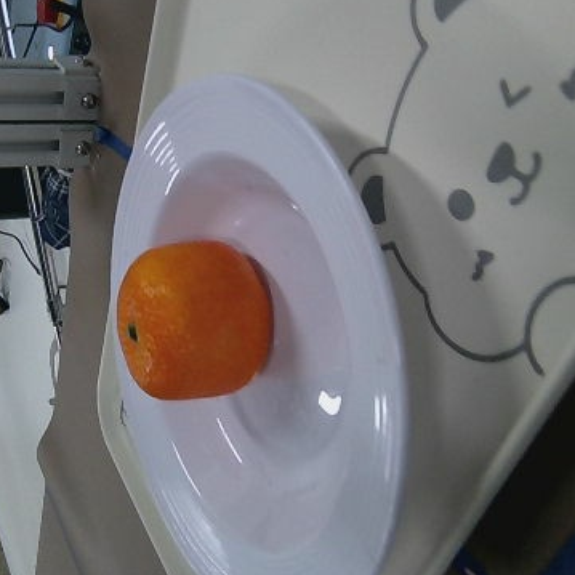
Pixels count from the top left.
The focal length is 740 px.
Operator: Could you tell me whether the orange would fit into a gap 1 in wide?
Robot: no
